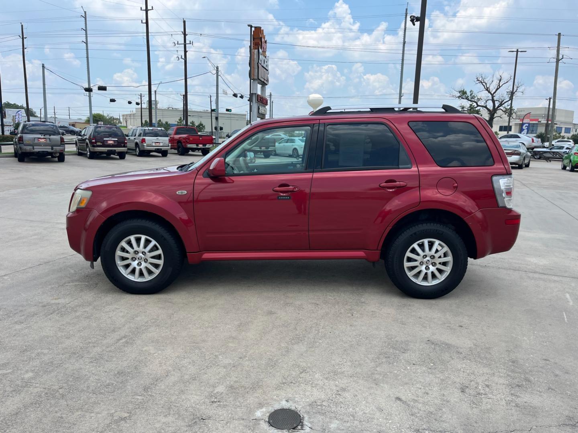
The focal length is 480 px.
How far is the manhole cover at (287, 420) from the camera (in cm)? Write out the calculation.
Opposite edges: (267, 418), (302, 419)
Actual size ≈ 20.6 cm
Apparent size = sqrt((302 - 267)^2 + (419 - 418)^2) = 35 px
Depth = focal length * actual size / apparent size = 480 * 20.6 / 35 = 282.5 cm
